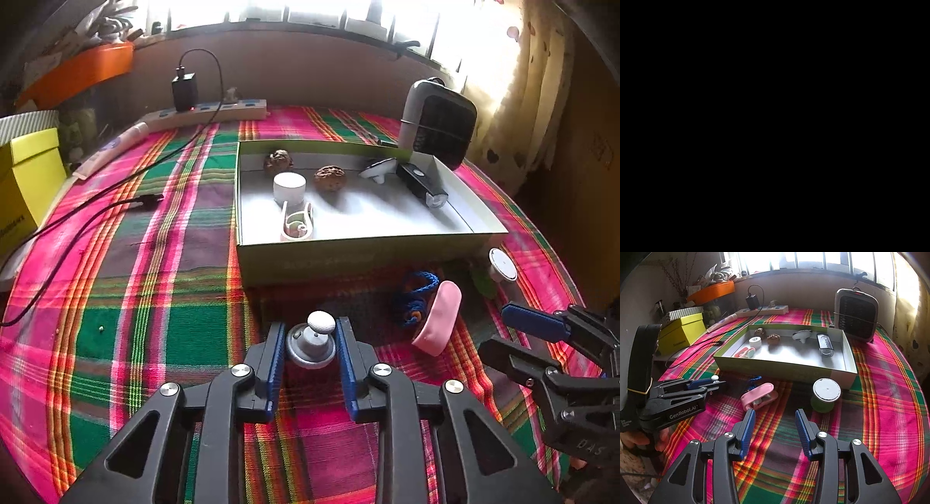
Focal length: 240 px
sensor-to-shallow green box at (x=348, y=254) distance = 137 mm
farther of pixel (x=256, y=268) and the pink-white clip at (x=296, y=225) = The pink-white clip at (x=296, y=225)
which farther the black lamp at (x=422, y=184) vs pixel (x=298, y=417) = The black lamp at (x=422, y=184)
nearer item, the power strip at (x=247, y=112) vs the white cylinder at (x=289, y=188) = The white cylinder
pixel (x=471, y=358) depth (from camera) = 126 mm
